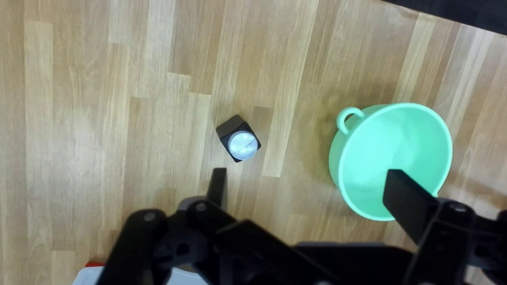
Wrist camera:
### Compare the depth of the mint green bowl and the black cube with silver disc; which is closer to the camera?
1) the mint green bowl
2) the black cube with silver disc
2

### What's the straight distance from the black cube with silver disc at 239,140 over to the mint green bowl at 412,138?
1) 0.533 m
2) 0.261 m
2

